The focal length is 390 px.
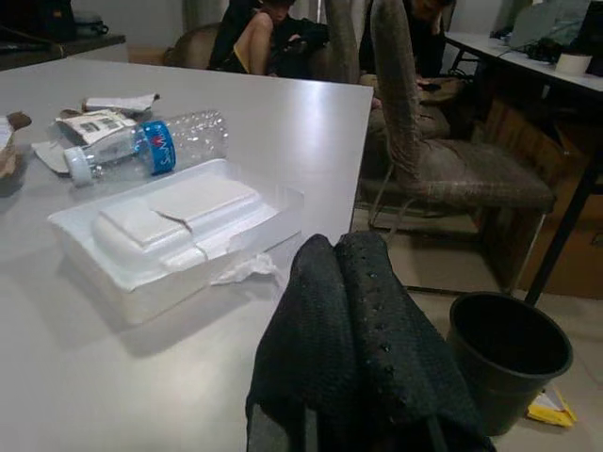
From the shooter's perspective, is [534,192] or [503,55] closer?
[534,192]

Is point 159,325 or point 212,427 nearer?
point 212,427

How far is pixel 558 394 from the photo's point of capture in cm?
94.9

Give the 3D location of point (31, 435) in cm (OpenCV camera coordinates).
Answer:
(-11.8, 9.0, 16.5)

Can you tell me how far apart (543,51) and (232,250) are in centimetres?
148.0

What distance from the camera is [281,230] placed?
0.949 feet

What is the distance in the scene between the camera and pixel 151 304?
0.725 ft

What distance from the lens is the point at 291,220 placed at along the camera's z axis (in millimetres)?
296

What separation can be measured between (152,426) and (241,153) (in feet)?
1.039

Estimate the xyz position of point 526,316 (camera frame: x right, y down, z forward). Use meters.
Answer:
(0.530, 0.212, 0.900)

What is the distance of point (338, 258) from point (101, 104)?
50.3 cm

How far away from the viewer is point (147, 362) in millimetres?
199

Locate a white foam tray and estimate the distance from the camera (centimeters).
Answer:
(174, 232), 24.9 centimeters

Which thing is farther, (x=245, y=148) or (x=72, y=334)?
(x=245, y=148)

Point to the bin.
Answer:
(509, 352)

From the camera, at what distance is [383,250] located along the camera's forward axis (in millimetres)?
85

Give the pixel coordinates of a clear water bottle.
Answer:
(141, 147)

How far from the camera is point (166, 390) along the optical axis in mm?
187

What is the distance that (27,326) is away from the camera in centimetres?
21.1

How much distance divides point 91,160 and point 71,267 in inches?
5.53
